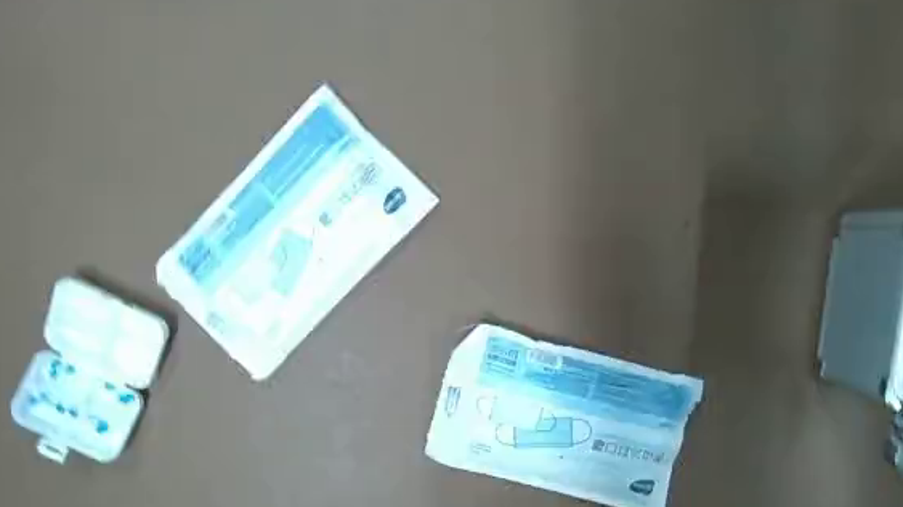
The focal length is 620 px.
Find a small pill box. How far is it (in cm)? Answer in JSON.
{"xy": [79, 400], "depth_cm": 60.5}
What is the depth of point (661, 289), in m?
0.591
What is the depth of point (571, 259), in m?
0.587
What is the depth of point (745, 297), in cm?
59.1
